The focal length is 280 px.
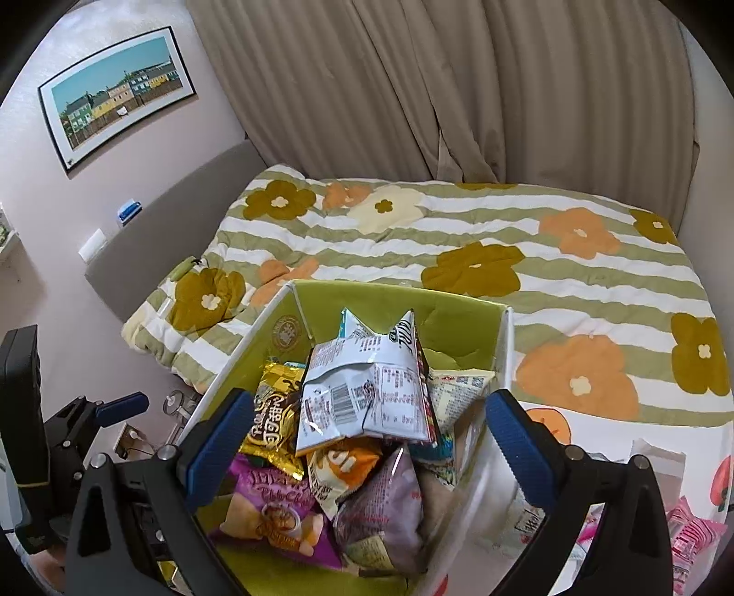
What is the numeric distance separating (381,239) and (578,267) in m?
0.579

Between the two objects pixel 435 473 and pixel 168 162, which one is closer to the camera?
pixel 435 473

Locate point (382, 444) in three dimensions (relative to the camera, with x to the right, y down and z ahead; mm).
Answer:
(11, 98, 190)

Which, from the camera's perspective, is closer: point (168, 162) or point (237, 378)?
point (237, 378)

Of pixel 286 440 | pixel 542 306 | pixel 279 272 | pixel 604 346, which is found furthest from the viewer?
pixel 279 272

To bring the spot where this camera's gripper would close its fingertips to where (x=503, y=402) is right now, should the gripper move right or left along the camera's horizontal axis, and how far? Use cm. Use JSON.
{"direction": "right", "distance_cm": 5.0}

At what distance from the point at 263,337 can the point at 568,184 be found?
1192 mm

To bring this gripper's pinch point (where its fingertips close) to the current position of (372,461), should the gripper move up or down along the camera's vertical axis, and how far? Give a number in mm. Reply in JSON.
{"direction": "down", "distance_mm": 71}

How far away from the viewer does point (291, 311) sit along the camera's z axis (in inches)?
12.66

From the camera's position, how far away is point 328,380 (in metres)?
0.198

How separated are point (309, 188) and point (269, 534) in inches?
46.47

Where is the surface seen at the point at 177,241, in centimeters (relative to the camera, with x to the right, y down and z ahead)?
(-78.1, -29.0, 93.2)

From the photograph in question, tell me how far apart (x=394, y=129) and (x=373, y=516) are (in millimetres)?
1231

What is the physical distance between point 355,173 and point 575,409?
1.262 m

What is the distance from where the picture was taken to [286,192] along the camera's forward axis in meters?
1.049

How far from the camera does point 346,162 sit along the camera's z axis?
1.195 meters

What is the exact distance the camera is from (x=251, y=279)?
2.691 feet

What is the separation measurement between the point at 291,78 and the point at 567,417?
1.488 meters

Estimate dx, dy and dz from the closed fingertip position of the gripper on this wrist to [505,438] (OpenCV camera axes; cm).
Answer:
(5.0, 1.0, -4.1)

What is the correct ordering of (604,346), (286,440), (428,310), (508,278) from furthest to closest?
(508,278), (604,346), (428,310), (286,440)

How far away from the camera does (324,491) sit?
194mm

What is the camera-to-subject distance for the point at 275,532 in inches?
6.72

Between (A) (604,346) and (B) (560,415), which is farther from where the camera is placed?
(A) (604,346)

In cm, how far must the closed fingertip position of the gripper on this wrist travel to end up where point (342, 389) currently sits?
6.5

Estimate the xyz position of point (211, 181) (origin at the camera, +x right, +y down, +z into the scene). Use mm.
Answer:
(-706, -591, 1028)

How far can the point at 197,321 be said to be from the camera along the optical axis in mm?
737

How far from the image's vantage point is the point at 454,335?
25.9 cm
